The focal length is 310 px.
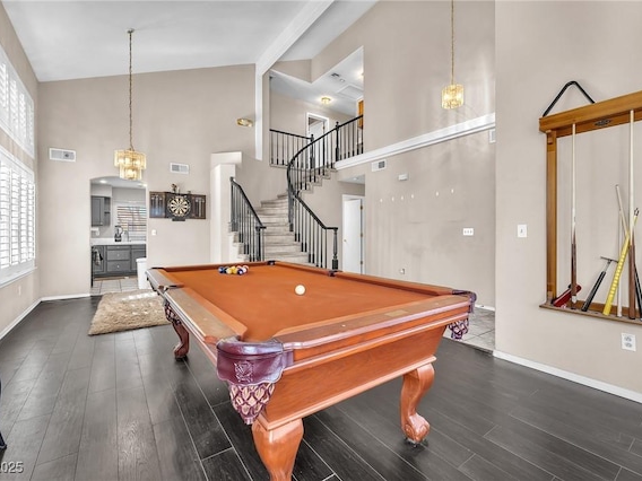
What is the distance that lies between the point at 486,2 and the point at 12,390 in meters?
7.16

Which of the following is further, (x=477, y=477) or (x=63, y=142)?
(x=63, y=142)

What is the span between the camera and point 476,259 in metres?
4.85

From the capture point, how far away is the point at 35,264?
16.8ft

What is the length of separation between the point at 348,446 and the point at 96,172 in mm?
6524

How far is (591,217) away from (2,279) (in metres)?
6.09

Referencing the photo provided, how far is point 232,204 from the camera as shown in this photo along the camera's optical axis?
6113mm

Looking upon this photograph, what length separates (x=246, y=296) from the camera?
6.23 feet

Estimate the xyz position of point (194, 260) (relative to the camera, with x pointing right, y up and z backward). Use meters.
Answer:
(-2.73, -0.42, -6.63)

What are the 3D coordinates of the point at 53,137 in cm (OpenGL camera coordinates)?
(-478, 186, -548)

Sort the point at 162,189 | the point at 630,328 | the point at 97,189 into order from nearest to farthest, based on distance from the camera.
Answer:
the point at 630,328
the point at 162,189
the point at 97,189

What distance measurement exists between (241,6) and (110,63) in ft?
8.56

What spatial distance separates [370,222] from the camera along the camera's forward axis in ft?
21.8

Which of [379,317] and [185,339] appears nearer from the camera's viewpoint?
[379,317]

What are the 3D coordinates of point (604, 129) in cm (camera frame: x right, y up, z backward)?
(224, 88, -242)

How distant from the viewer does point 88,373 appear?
2.62 metres

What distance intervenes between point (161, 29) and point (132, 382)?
5.28 metres

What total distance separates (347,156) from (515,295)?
6.42 metres

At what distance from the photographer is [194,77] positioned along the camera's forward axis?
6733 millimetres

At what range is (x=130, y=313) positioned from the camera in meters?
4.45

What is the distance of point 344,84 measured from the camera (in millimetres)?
8551

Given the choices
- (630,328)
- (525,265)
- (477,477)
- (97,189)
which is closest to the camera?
(477,477)
